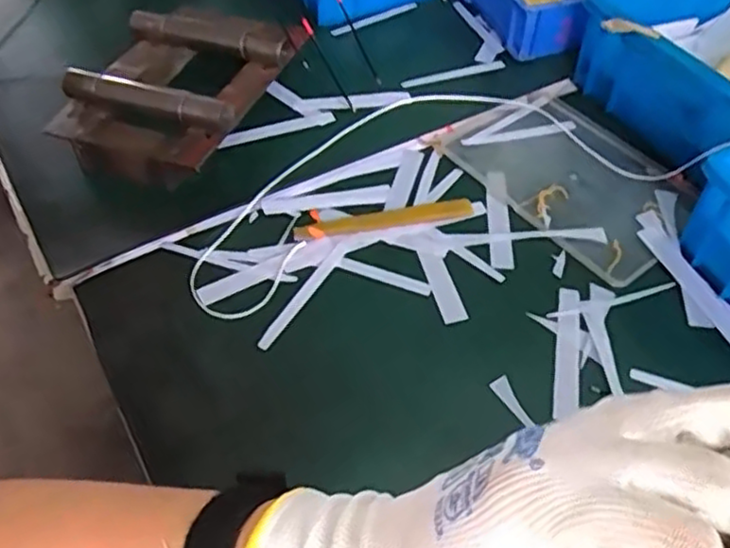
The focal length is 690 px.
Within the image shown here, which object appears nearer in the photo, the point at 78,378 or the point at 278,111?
the point at 278,111

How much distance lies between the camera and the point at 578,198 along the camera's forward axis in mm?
513

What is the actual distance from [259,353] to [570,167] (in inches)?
11.15

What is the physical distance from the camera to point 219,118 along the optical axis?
498mm

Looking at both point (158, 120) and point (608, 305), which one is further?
point (158, 120)

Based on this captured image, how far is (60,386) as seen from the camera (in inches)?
52.90

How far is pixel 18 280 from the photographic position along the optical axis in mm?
1363

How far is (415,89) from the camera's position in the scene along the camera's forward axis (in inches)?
23.41

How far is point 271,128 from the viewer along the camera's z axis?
558 millimetres

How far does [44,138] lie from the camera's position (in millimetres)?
507

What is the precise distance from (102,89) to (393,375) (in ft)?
1.00

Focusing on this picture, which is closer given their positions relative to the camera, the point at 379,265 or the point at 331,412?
the point at 331,412

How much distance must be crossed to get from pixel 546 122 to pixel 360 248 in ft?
0.67

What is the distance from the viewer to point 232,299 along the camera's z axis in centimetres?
45.8

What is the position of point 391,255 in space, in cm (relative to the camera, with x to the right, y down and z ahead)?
(1.8, -1.3, 48.5)

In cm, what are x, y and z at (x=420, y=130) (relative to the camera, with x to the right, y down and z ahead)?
(4.5, -11.6, 56.1)

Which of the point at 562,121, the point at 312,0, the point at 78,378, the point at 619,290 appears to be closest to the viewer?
the point at 619,290

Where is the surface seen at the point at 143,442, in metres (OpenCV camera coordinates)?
(-0.128, 0.097, 0.399)

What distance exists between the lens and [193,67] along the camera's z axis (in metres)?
0.62

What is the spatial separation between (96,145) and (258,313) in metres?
0.18

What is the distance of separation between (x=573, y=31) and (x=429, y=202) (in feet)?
0.74

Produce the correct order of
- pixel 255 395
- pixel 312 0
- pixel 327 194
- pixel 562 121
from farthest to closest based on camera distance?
1. pixel 312 0
2. pixel 562 121
3. pixel 327 194
4. pixel 255 395

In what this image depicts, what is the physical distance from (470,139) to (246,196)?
189 mm
